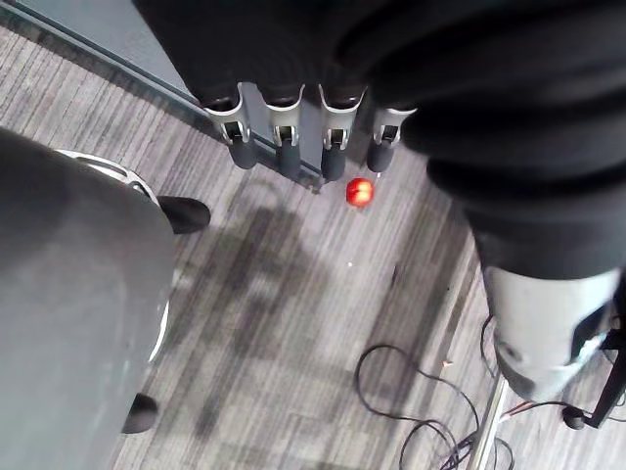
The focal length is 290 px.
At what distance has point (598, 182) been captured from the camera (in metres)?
0.063

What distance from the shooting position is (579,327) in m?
0.090

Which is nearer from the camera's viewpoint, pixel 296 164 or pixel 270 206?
pixel 296 164

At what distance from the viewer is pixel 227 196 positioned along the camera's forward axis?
1.914 feet

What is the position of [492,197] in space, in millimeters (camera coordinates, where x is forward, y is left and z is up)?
(67, -38, 10)

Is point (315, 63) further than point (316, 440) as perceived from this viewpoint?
No

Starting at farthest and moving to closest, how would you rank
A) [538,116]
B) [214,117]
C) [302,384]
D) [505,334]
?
[302,384], [214,117], [505,334], [538,116]

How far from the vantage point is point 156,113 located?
1.774ft

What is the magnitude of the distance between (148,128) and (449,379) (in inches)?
34.02

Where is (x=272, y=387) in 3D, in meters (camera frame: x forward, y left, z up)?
(0.615, 0.105, -0.296)

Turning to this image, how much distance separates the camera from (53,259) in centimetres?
14.5

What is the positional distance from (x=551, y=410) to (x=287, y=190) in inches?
39.04

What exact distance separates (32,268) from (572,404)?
49.94 inches

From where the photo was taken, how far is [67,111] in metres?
0.490

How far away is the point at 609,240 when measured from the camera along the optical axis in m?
0.067

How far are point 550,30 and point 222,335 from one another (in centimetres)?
62.5

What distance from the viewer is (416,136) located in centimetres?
7.0

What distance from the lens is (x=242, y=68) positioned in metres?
0.079

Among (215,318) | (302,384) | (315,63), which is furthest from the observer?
(302,384)

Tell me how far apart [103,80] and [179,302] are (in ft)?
1.336

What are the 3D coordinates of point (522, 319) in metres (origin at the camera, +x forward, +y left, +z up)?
(0.095, -0.063, -0.024)

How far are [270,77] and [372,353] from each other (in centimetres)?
68.7
